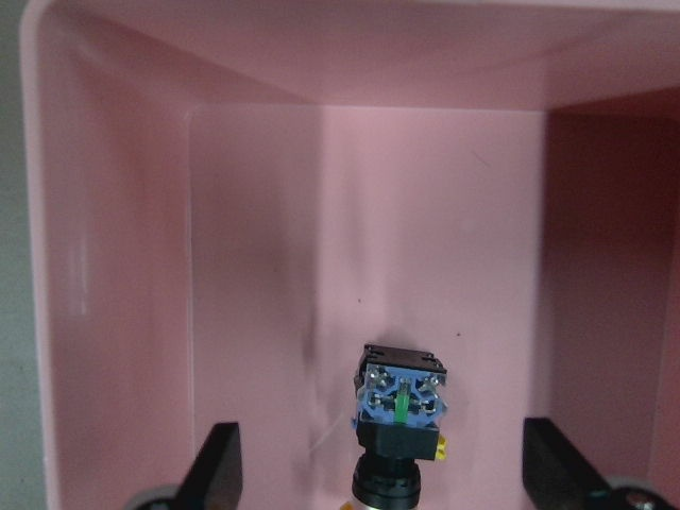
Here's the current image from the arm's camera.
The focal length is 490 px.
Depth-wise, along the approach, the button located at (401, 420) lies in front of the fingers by 3.6 cm.
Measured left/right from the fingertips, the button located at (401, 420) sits 1.1 cm to the right.
